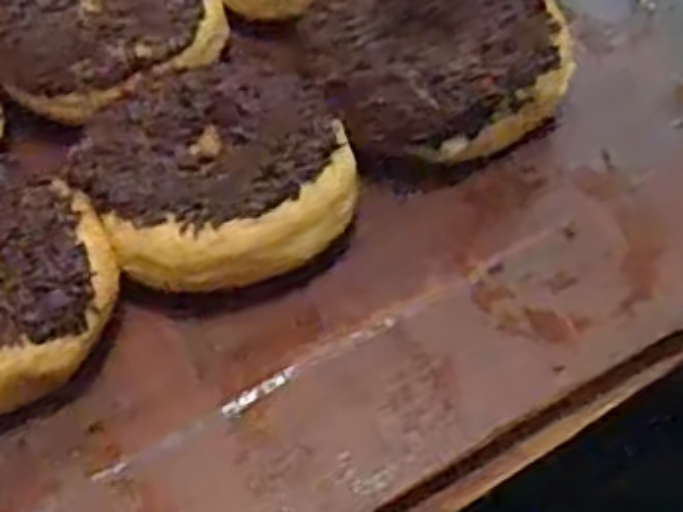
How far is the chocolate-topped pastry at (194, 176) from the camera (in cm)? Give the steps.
Edge pixels: (64, 174), (358, 174)
Real span: about 10.0 cm
Apparent span = 358 - 64 = 294 px
Focal length: about 1110 px
Depth = focal length * real span / apparent span = 1110 * 10.0 / 294 = 37.8 cm
